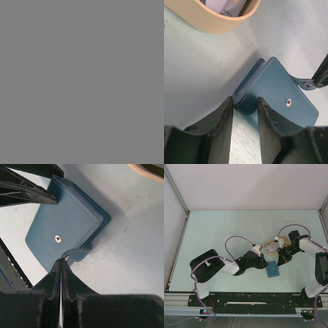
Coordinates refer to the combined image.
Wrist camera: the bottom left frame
the wallet at (66, 225) width, estimated: 7.2 centimetres
measured depth of the wallet at (66, 225): 16.2 centimetres
